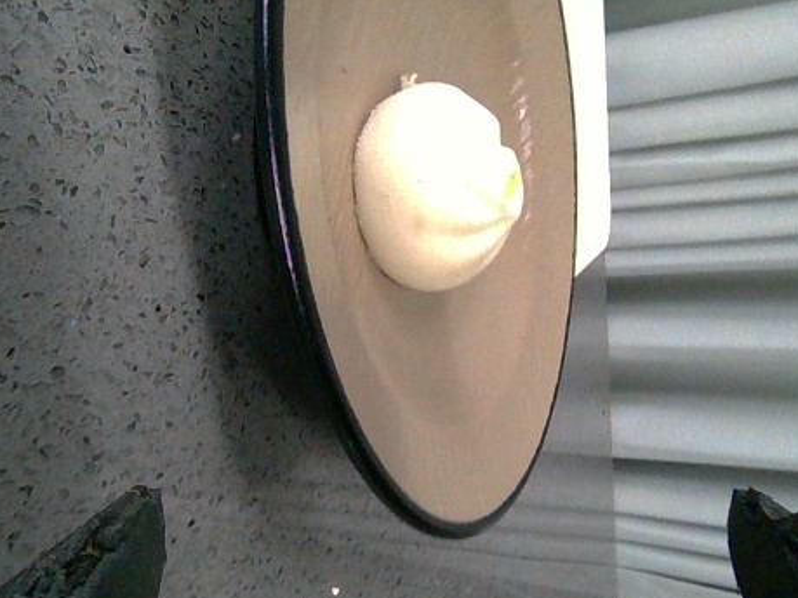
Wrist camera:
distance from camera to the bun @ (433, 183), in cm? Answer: About 17.4 cm
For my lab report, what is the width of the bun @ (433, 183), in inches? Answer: About 1.9 in
